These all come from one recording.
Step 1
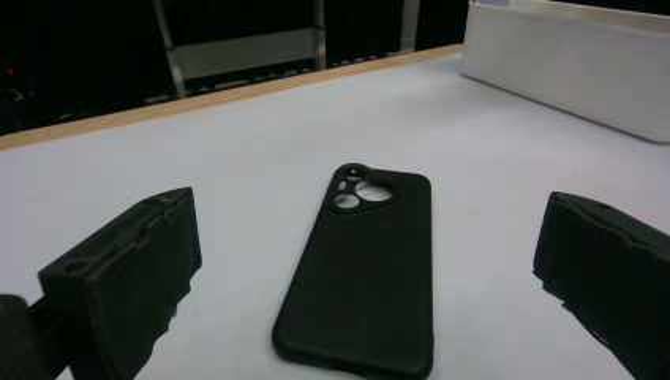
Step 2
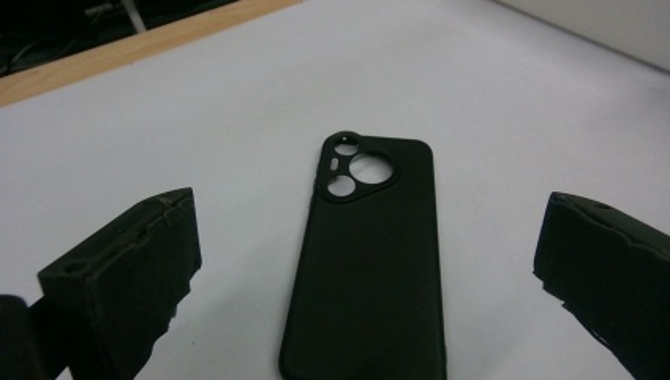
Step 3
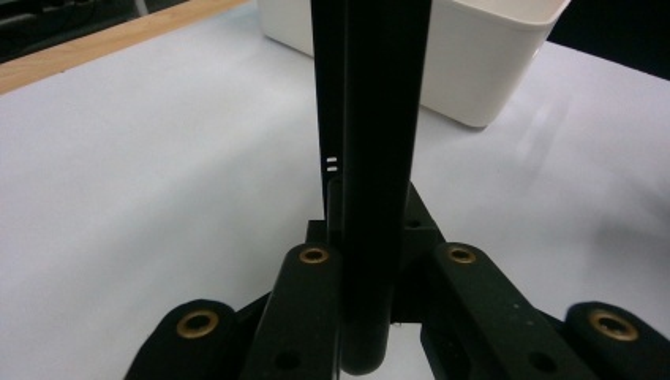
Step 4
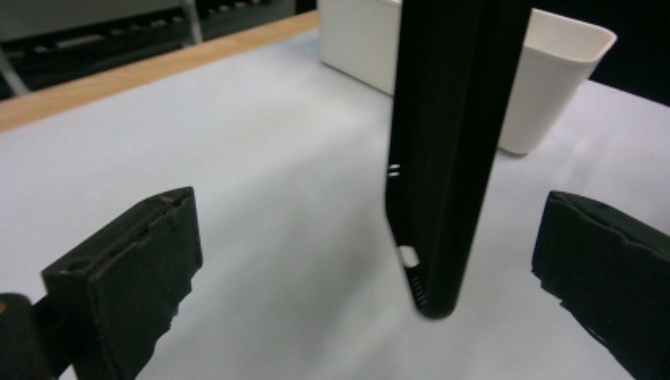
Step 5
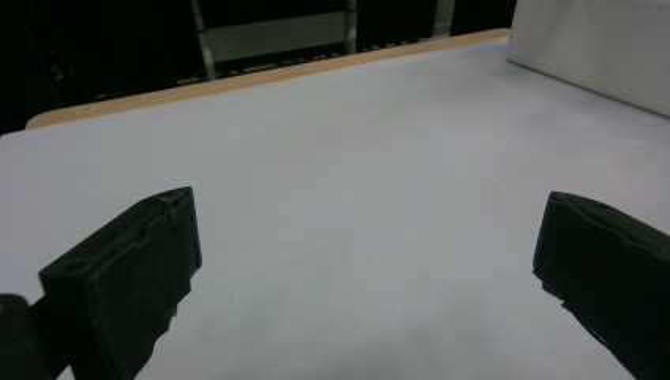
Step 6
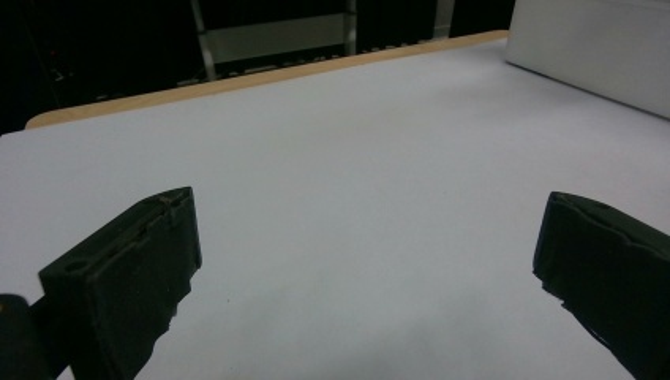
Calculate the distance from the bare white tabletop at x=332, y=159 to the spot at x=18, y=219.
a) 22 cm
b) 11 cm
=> a)
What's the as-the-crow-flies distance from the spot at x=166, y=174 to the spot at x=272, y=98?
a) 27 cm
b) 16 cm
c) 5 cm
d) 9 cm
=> b)
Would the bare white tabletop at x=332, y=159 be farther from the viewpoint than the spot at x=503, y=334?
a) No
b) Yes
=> b)
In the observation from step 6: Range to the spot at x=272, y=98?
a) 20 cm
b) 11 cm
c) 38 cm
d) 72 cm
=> c)
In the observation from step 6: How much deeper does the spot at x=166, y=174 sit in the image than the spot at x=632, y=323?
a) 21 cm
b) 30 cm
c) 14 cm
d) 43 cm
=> a)
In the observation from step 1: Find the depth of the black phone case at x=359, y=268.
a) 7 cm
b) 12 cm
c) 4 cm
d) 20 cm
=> d)
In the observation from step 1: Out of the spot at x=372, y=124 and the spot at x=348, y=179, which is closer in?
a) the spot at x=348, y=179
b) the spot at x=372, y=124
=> a)
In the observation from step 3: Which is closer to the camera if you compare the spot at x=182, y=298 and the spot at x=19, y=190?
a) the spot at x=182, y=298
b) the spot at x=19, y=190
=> a)
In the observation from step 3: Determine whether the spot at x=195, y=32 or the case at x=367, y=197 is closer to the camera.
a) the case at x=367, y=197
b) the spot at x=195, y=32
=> a)
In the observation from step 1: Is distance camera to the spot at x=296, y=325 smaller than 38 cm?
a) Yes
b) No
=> a)
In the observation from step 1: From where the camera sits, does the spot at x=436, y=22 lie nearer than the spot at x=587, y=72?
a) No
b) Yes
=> a)
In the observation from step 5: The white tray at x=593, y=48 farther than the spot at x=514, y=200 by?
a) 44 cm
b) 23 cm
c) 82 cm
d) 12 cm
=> d)
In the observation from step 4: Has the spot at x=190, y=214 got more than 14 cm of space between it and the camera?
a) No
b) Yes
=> a)
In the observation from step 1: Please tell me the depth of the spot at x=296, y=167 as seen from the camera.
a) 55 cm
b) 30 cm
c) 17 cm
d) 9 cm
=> b)
